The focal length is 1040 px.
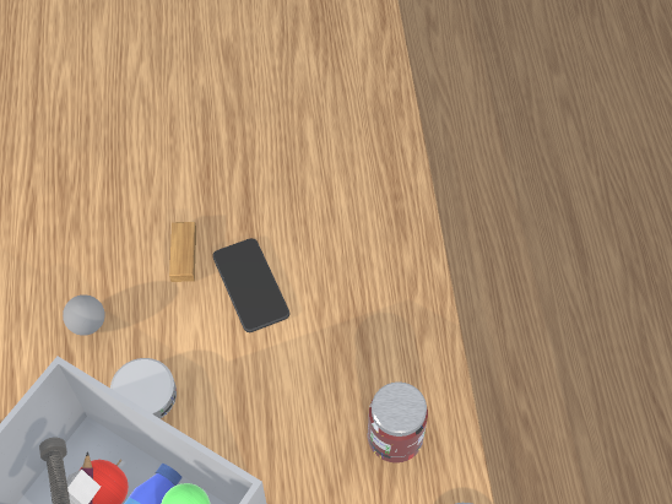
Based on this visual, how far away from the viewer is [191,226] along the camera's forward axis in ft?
5.058

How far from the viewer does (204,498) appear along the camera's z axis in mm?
1190

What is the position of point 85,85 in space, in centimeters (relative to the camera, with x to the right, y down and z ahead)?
(-40.8, -27.1, 170.7)

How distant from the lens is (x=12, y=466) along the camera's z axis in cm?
128.5

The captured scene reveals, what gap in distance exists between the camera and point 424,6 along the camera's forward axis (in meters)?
2.669

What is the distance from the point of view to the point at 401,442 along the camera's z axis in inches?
51.25

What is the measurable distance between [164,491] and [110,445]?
0.643ft

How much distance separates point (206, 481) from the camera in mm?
1307

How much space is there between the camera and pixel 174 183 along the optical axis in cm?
160.6

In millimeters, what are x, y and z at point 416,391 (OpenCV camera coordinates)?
(102, 177, 1310)

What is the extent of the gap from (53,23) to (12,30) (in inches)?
2.65

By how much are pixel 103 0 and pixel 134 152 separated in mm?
333

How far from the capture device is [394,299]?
150.0 centimetres

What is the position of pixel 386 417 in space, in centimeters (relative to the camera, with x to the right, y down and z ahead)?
(6.4, 20.7, 129.2)

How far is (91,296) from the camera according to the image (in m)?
1.459
